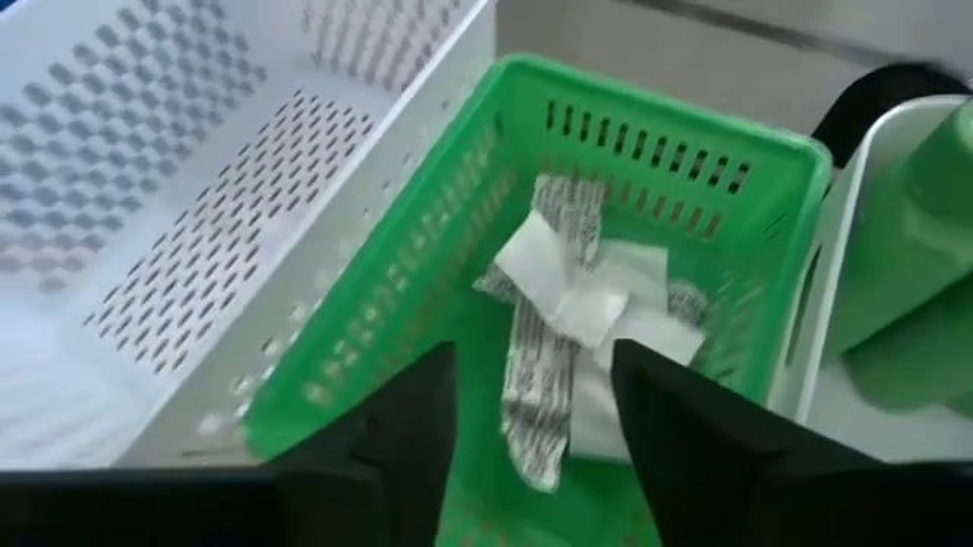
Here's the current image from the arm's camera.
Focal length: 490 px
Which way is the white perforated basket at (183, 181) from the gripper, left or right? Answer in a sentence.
Relative to the gripper, the white perforated basket at (183, 181) is on the left.
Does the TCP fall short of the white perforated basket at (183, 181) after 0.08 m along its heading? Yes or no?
yes
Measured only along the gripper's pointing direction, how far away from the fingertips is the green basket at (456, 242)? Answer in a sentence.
Counting only the direction the gripper points, the green basket at (456, 242) is ahead of the jaw tips by 0.080 m.
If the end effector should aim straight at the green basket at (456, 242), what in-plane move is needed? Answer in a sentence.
Aiming the tool tip at the green basket at (456, 242) without moving forward requires 0.025 m left and 0.002 m up.
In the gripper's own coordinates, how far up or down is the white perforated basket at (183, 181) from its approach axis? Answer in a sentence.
To line the gripper up with the white perforated basket at (183, 181) in its own frame, it must move 0.015 m up.
